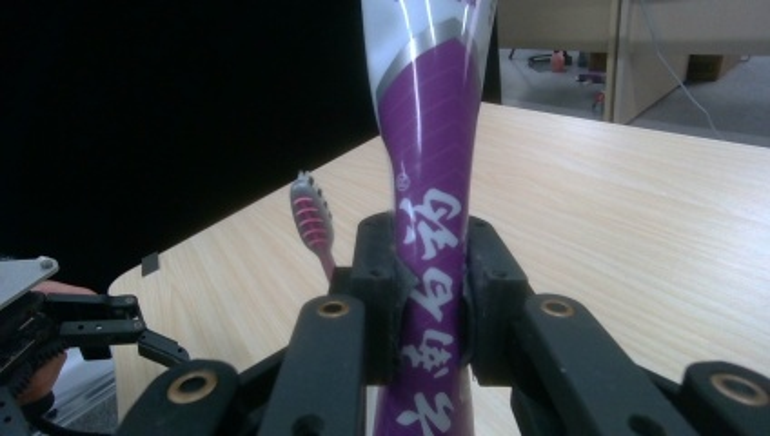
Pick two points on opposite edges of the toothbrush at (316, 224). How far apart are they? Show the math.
Real size ≈ 1.2 cm
Edges: (300, 232), (330, 219)
Size in pixels = sqrt((330 - 300)^2 + (232 - 219)^2) = 33 px
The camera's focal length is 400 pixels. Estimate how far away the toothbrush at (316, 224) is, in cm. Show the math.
Distance = focal length * real size / size in pixels = 400 * 1.2 / 33 = 14.5 cm
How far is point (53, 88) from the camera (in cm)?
49.2
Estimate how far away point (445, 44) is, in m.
0.082
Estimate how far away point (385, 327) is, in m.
0.075
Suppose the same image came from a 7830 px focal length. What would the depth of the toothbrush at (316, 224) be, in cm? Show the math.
Distance = focal length * real size / size in pixels = 7830 * 1.2 / 33 = 284.7 cm
